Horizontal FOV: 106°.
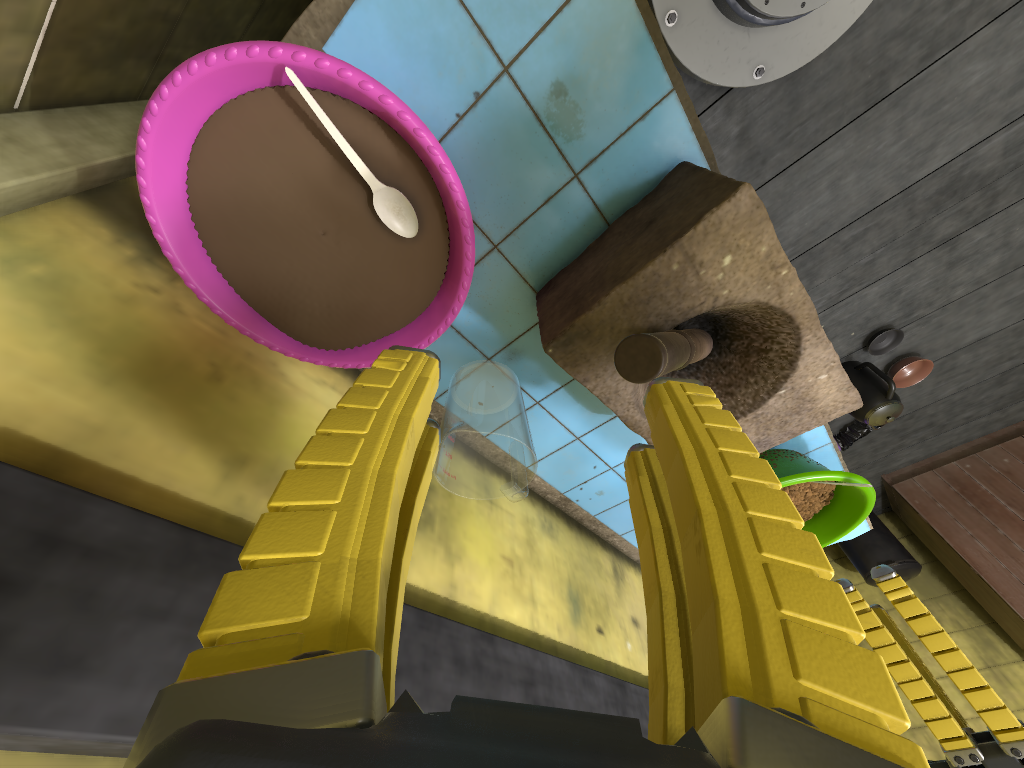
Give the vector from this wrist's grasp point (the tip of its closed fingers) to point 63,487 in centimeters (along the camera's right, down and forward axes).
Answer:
(-26.5, 4.5, 7.4)

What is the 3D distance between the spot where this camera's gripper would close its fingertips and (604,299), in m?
0.229

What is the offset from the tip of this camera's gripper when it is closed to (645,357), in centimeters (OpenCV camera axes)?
(7.8, -3.1, 10.7)

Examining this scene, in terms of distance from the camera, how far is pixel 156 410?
313 millimetres

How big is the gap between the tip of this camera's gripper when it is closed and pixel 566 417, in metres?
0.463

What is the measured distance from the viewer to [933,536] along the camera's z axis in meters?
1.853

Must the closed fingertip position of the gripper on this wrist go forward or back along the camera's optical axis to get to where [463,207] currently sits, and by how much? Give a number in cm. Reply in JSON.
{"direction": "forward", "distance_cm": 17.3}

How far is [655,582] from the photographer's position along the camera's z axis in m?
0.103

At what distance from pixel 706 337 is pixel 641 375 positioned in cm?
21.3

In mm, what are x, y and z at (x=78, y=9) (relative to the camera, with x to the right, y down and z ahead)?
(-335, -290, 299)

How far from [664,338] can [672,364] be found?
20 mm

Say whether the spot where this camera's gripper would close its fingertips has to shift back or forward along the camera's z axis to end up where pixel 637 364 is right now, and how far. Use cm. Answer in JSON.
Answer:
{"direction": "forward", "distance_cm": 11.0}

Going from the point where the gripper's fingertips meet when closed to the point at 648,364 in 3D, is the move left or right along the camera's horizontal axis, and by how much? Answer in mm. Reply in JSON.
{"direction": "right", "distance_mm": 79}

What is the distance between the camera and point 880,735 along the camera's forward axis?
0.164 ft

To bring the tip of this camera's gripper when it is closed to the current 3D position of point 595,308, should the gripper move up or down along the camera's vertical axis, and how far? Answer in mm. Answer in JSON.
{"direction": "up", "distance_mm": 81}

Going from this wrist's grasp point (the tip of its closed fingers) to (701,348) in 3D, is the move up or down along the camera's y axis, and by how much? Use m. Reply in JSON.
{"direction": "up", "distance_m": 0.048}

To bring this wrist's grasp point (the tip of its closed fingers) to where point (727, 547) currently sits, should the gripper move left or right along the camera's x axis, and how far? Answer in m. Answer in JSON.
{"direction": "right", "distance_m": 0.032}

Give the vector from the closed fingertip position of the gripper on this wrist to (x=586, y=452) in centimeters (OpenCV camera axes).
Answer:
(11.7, 10.3, 51.1)

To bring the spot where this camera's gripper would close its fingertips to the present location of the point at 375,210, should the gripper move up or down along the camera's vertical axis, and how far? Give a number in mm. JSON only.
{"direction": "up", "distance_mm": 169}
